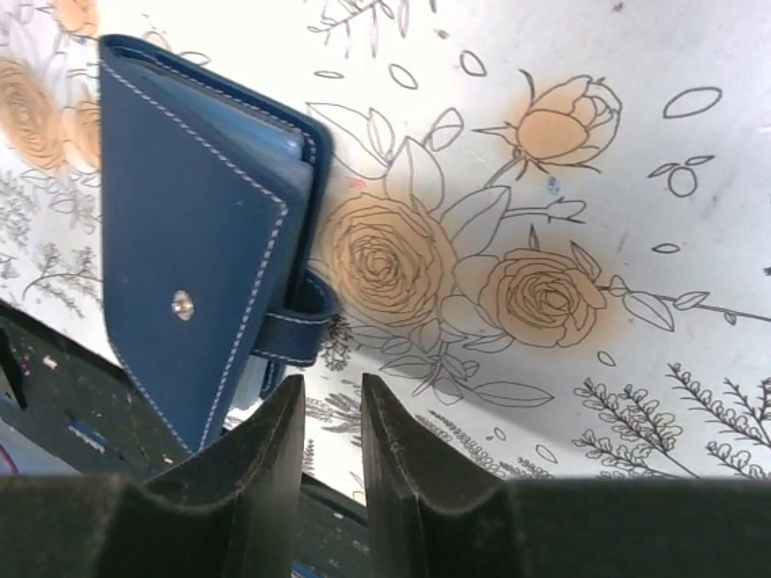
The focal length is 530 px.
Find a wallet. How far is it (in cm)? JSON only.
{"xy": [215, 170], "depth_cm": 12.4}
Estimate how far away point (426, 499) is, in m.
0.064
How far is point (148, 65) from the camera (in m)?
0.138
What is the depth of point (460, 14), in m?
0.102
